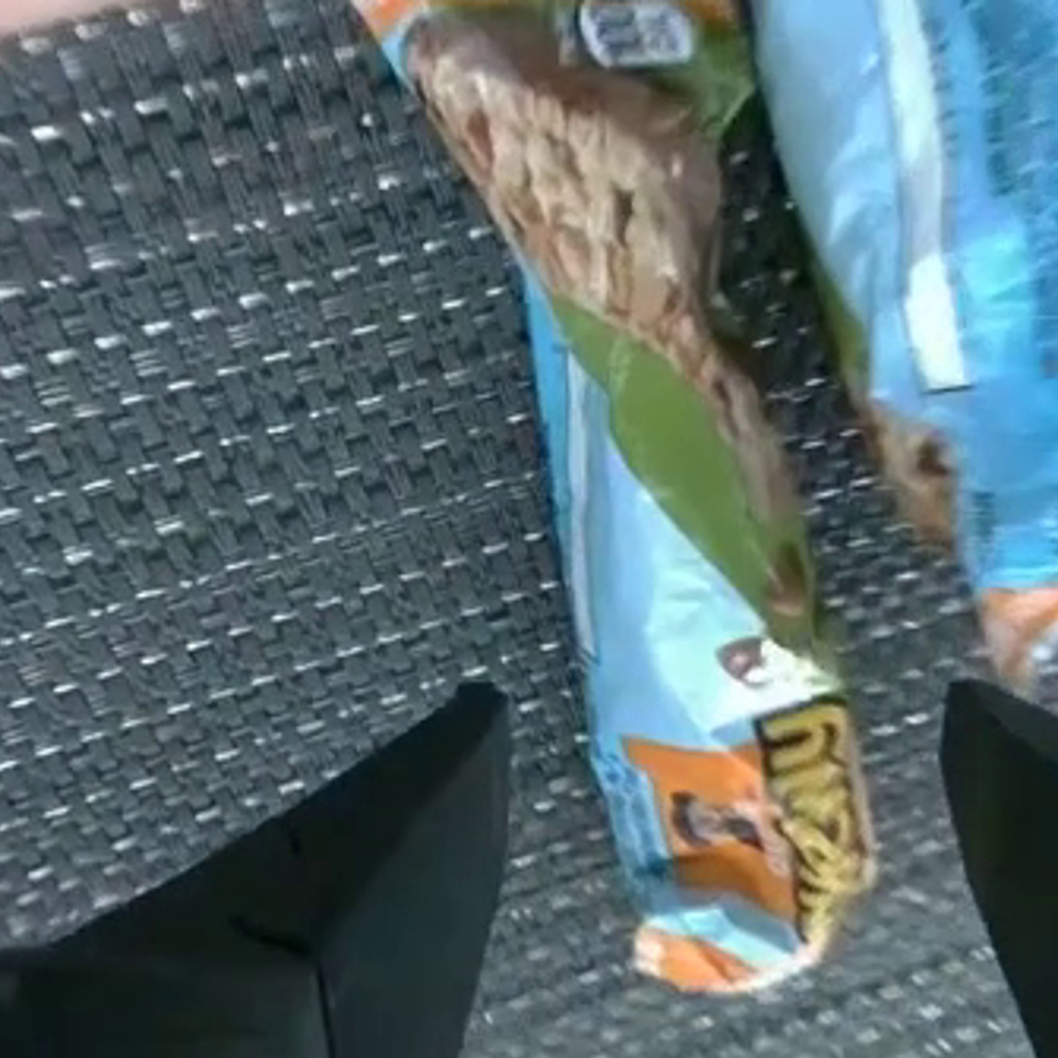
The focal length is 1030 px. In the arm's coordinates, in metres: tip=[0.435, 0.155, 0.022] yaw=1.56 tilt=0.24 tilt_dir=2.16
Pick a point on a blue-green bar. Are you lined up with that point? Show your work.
Blue-green bar: pixel (677, 570)
Going straight down, the gripper lands at: (744, 726)
Gap right in the image: about -0.008 m
Gap up in the image: about 0.019 m
Image right, in the arm's axes = (cos(yaw), sin(yaw)) = (cos(1.56), sin(1.56)) = (0.011, 1.000)
Image up, in the arm's axes = (-sin(yaw), cos(yaw)) = (-1.000, 0.011)
Move = gap right * image right + gap up * image up = -0.008 * (0.011, 1.000) + 0.019 * (-1.000, 0.011) = (-0.019, -0.008) m
Target = tip + move = (0.435, 0.155) + (-0.019, -0.008) = (0.416, 0.147) m
Length of the move = sqrt((-0.019)^2 + (-0.008)^2) = 0.021 m
Lined up (within 0.02 m)? 0.021 >= 0.02, so no
